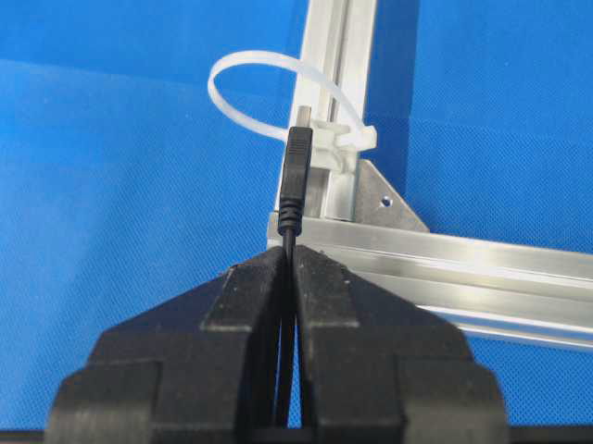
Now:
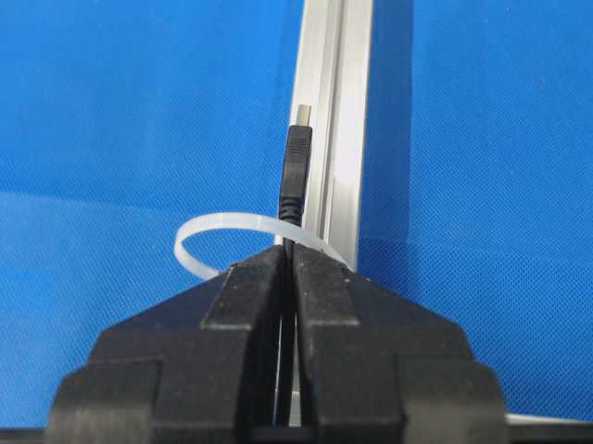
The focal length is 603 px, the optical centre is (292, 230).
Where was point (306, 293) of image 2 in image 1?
on the gripper
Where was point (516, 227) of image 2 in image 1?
[510, 107]
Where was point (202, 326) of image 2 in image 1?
on the gripper
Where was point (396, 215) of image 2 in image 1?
[400, 95]
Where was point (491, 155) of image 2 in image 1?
[490, 46]
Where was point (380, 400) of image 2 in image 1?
on the gripper
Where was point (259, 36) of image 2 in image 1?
out of view
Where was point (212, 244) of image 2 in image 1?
hidden
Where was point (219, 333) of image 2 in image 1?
on the gripper
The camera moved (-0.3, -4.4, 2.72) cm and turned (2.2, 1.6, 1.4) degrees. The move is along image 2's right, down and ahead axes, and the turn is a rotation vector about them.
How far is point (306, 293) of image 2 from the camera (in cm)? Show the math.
Match in image 1: it moves with the camera, so can't triangulate
Estimated depth ~ 11.6 cm
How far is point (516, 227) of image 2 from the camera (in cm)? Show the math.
Match in image 1: (510, 107)
Lens distortion: small
With the camera's turn undone = (510, 107) rotated by (-2.2, -1.6, -1.4) degrees = (487, 127)
Disparity in y = 127 - 227 = -100 px
Pixels from centre = 127 - 230 = -103 px
Depth = (focal length * move down - pixels from centre * move ahead) / disparity = (603 * (-4.4) - (-103) * 2.72) / (-100) = (-2653.2 - (-280.16)) / (-100) = -2373.04 / (-100) = 23.7 cm
